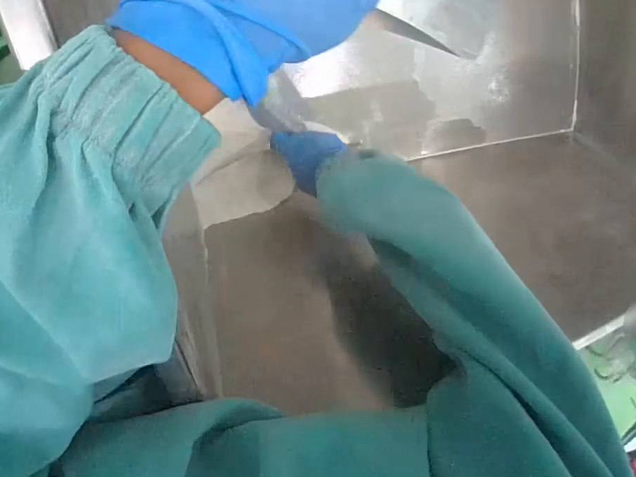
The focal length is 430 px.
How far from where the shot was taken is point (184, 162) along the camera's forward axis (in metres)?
0.12

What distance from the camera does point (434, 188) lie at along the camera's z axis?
14.32 inches

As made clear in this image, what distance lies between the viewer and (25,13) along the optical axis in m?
0.12

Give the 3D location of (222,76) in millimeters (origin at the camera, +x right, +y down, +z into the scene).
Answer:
(-24, -44, 108)

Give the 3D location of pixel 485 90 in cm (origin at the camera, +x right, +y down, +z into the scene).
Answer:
(29.4, -24.5, 65.5)

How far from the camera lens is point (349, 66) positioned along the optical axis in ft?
1.93

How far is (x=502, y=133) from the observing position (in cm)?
71.2

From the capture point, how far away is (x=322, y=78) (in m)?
0.58

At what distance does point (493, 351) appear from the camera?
0.834ft

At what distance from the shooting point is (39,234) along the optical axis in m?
0.10

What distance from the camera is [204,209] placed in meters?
0.57
